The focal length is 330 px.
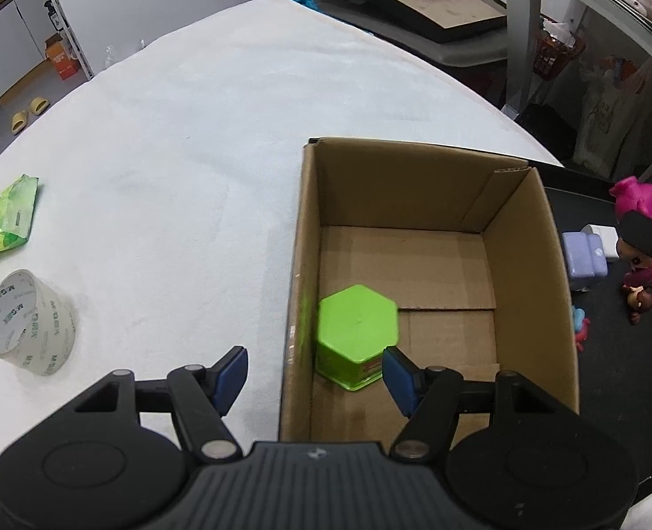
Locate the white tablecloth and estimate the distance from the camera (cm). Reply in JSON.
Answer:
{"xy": [187, 156], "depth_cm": 31.5}

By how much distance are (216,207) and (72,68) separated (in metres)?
1.99

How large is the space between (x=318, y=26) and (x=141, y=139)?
332 mm

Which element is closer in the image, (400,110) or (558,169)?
(558,169)

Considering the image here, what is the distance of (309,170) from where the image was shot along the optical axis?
0.18 metres

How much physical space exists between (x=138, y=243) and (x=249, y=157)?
0.447ft

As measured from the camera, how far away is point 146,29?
98.6 centimetres

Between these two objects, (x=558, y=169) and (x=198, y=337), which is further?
(x=558, y=169)

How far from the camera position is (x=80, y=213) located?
0.950 ft

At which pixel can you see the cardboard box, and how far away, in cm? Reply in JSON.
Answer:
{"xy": [519, 254], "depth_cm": 20.3}

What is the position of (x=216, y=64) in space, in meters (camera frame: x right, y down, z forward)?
(-0.157, -0.293, 0.395)

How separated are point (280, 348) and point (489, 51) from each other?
0.65m

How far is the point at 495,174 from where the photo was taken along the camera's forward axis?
195 millimetres

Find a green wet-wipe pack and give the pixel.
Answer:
(9,216)

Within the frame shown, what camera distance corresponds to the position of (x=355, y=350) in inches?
6.87

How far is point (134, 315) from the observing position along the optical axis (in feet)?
0.79

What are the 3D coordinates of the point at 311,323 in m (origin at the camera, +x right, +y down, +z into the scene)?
(-0.008, 0.033, 0.186)

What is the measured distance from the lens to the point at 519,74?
17.73 inches

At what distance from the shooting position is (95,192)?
11.85 inches

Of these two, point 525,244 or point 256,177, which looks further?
point 256,177
